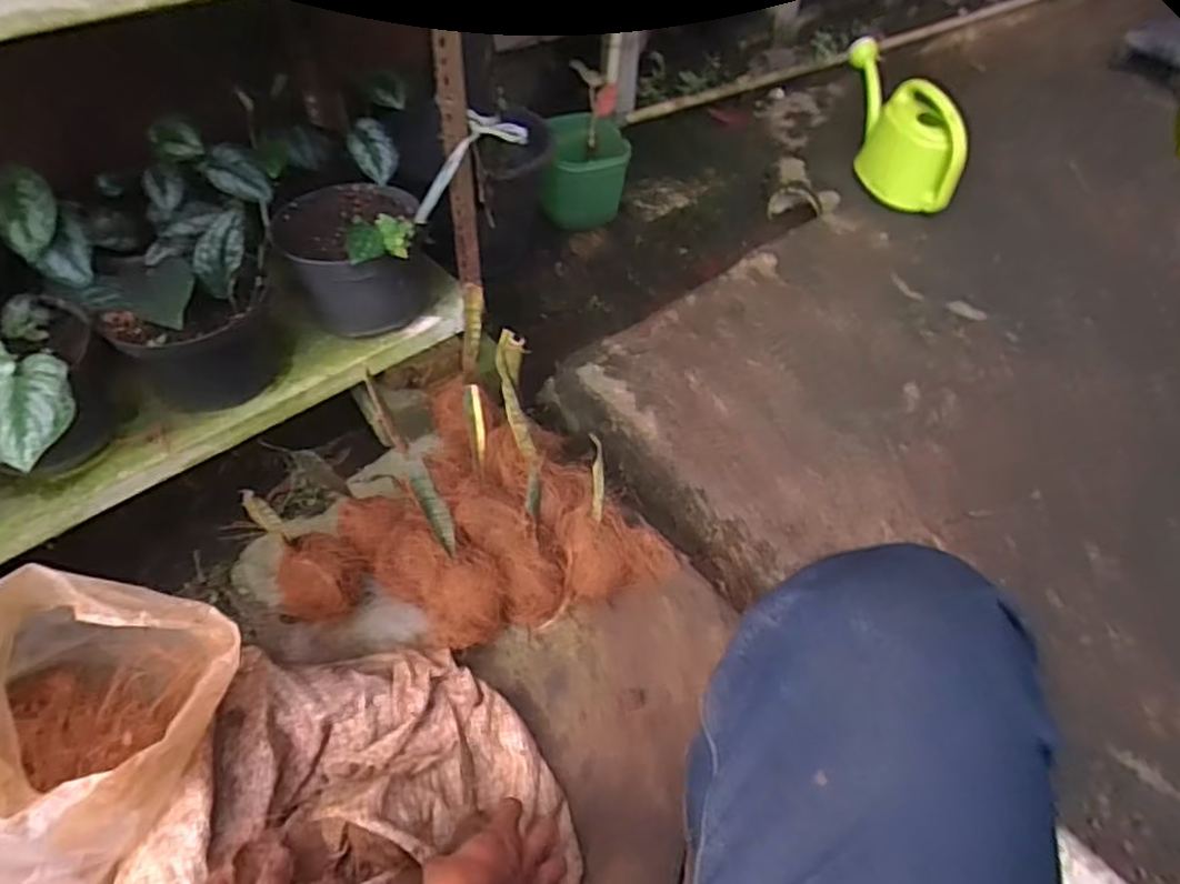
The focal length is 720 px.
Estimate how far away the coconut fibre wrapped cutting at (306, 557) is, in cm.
80.3
